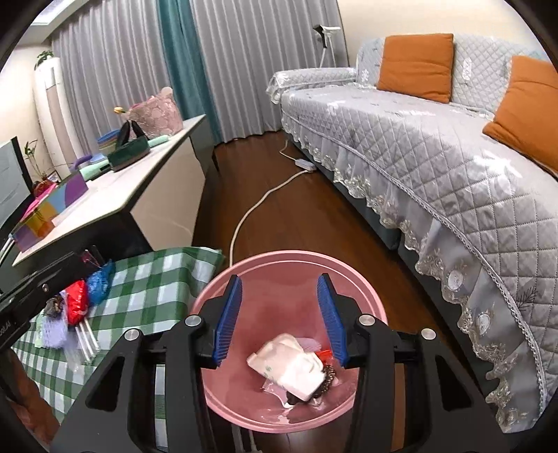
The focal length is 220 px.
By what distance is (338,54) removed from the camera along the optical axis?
1527mm

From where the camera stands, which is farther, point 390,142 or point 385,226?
point 385,226

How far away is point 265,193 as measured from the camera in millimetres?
1053

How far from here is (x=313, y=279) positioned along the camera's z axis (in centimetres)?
32.5

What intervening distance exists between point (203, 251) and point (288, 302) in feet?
0.566

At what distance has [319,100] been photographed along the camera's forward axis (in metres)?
0.747

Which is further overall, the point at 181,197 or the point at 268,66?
the point at 268,66

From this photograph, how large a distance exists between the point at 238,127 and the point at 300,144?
104.2 cm

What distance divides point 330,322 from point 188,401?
0.216ft

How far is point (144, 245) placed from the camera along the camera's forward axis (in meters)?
0.316

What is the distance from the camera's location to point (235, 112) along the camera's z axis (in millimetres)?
1841

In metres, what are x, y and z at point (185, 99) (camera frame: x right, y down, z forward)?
(-0.856, -1.178, 1.561)

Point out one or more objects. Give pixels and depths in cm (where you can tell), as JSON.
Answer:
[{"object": "white paper box", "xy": [289, 366]}, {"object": "pink bin", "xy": [378, 307], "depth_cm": 22.1}, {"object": "green checked table", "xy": [150, 289], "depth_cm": 25.7}, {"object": "dark floral cloth", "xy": [326, 378]}, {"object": "grey sofa", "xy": [436, 146], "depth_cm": 28.1}, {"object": "white power cable", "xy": [263, 198]}]

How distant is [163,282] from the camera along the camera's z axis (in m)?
0.265

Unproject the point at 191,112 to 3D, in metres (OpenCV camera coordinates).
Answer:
(-0.810, -1.079, 1.662)

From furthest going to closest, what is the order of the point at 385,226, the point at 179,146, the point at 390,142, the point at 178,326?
the point at 179,146 > the point at 385,226 > the point at 390,142 > the point at 178,326

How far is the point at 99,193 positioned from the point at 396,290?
0.802 m

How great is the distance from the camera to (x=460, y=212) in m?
0.260
